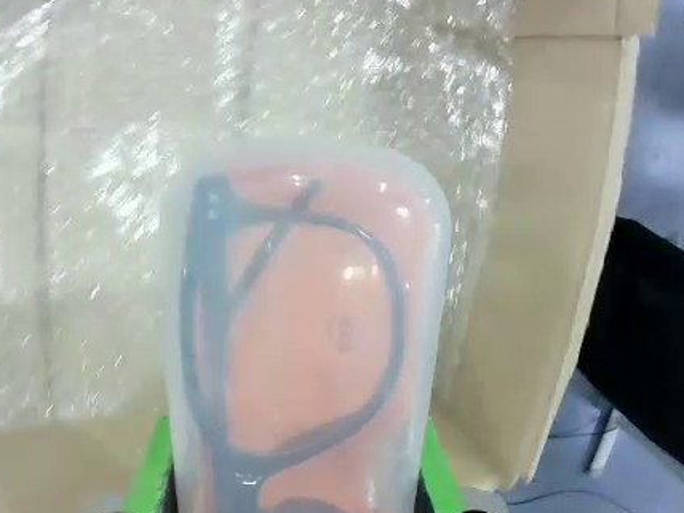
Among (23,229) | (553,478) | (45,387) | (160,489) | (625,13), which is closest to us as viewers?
(160,489)

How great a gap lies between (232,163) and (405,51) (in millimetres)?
184

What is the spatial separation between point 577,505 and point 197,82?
208.6cm

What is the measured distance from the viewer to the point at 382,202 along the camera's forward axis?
11.6 centimetres

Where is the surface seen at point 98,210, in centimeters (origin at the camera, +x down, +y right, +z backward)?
(-2.3, -11.1, -24.9)

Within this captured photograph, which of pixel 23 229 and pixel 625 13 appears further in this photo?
pixel 23 229

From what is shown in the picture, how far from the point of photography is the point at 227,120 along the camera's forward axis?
0.26 metres

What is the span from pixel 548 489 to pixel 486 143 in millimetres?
1812

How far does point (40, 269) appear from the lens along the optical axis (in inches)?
9.72

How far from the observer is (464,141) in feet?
0.95

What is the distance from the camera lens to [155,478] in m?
0.11

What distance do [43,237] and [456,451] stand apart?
23.2cm

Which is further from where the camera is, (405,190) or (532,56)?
(532,56)

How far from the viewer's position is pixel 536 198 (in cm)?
26.2

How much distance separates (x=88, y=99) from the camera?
0.23 m

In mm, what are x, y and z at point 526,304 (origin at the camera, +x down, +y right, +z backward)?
(22, 88, -266)

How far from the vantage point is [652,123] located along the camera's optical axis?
5.016 feet

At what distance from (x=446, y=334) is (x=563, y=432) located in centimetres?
160.6

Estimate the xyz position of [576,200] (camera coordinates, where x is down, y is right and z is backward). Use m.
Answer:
(-0.026, 0.102, -0.239)

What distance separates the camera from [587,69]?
0.748ft

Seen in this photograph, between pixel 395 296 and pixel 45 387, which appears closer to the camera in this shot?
pixel 395 296

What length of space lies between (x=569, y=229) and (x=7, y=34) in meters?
0.26

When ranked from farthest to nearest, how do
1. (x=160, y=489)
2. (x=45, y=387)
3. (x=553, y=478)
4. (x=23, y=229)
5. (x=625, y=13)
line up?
(x=553, y=478) > (x=45, y=387) > (x=23, y=229) > (x=625, y=13) > (x=160, y=489)
